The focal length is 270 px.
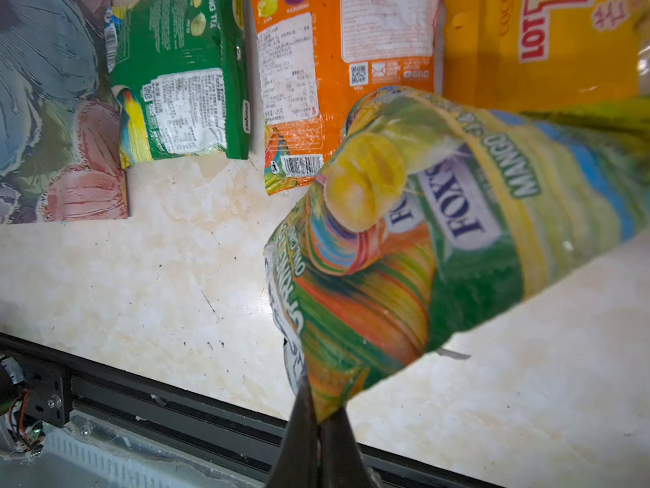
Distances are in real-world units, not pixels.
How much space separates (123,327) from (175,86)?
0.24m

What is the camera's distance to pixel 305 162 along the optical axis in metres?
0.20

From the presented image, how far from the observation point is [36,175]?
0.20 meters

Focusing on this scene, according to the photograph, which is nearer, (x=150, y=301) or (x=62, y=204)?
(x=62, y=204)

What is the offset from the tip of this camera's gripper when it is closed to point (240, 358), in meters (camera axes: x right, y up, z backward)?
(-0.076, -0.055, -0.164)

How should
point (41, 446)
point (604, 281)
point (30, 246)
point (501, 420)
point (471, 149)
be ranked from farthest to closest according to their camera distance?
point (41, 446), point (30, 246), point (501, 420), point (604, 281), point (471, 149)

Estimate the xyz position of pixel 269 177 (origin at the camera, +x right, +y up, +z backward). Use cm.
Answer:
(-4.6, 5.2, -22.0)

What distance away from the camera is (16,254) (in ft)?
1.11

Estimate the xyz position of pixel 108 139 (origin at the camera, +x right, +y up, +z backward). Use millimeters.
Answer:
(-201, 91, -244)

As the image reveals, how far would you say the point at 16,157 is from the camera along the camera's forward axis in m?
0.18

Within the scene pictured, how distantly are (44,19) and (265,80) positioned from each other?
17.6 cm

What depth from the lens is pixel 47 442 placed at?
1.157 ft

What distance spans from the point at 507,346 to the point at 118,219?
0.37 metres

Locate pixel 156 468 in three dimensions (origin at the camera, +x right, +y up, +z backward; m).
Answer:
(-0.182, -0.226, -0.301)

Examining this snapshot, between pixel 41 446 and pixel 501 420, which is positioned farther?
pixel 41 446

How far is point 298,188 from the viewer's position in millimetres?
223

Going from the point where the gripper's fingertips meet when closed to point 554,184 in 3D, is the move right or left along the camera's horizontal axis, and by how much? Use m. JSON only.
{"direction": "right", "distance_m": 0.053}

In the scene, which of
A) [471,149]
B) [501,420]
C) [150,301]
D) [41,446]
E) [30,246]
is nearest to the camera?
[471,149]

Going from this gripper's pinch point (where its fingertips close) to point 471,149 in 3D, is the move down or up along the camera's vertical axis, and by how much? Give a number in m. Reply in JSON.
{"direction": "up", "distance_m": 0.067}

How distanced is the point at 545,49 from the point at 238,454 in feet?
1.21

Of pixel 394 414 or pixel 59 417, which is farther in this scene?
pixel 59 417

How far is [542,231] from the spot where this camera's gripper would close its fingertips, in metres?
0.08

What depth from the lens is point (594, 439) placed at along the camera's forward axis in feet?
0.62

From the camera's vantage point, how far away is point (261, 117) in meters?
0.23

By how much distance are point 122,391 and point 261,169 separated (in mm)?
291

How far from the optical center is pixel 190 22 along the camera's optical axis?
0.651ft

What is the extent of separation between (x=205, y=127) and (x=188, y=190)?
0.07m
